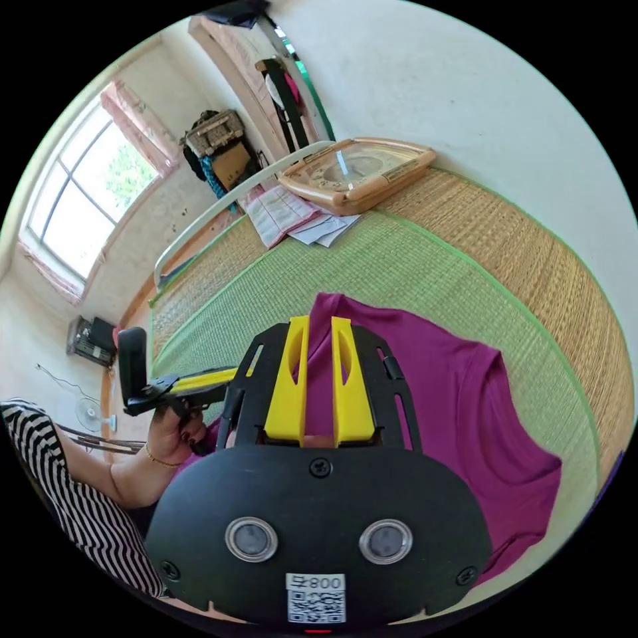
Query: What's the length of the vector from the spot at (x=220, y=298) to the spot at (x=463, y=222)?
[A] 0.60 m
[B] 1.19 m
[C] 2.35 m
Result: A
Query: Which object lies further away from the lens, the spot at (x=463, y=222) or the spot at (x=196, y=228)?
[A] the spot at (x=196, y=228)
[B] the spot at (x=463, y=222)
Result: A
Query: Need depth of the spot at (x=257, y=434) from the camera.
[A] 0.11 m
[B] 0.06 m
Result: B
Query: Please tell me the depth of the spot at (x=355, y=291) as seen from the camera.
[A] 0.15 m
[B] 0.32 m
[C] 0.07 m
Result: B
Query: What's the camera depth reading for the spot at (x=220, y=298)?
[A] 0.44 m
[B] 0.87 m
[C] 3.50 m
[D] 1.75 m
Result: A
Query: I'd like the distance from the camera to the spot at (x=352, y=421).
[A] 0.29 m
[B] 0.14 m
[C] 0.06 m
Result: C
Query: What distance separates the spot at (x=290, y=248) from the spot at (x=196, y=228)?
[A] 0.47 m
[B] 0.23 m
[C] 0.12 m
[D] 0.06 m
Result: A
